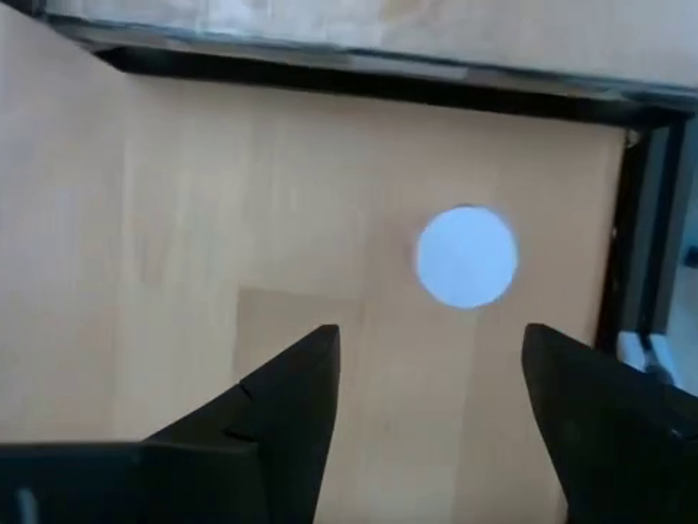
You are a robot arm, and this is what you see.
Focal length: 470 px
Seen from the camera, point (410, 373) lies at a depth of 7.4 inches.
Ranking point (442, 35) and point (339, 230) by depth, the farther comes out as point (339, 230).
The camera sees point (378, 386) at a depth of 7.5 inches.
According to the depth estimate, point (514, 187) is 7.1 inches from the camera.
